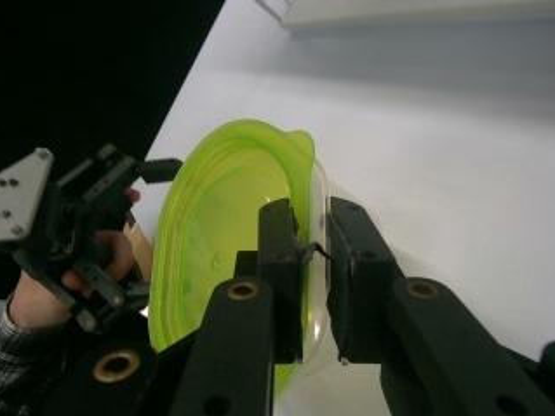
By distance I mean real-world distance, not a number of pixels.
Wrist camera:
**What's the as-the-crow-flies distance from point x=392, y=46 to point x=178, y=152?**
27 centimetres

**How much farther than point x=178, y=152 is point x=141, y=73 from the camera?**
68 centimetres

**Out of point x=294, y=352 and point x=33, y=195, which is closer in?**
Point x=294, y=352

**Of point x=392, y=46 and point x=4, y=322, which sits deeper in the scene?**
Point x=4, y=322

**What distance is point x=61, y=246 from the camera at?**
27 centimetres

